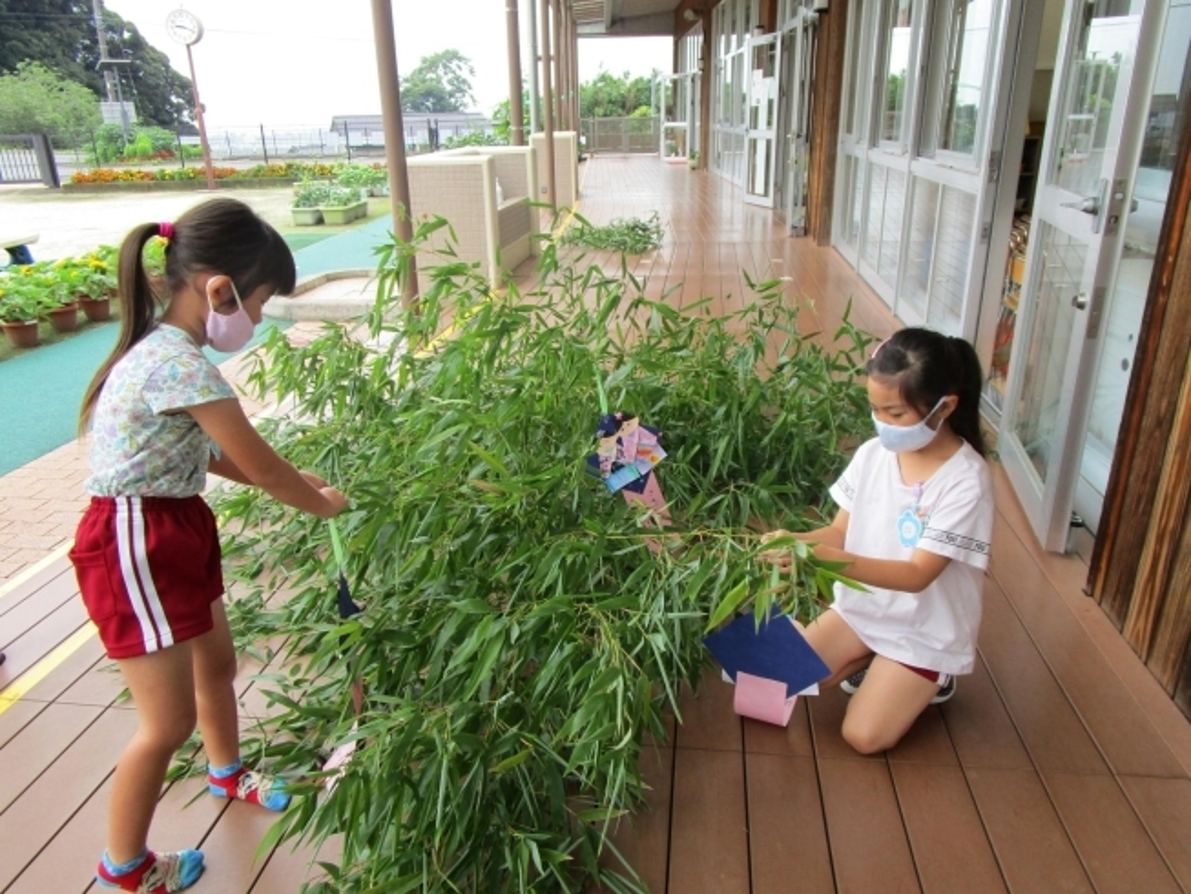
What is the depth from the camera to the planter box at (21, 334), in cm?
638.3
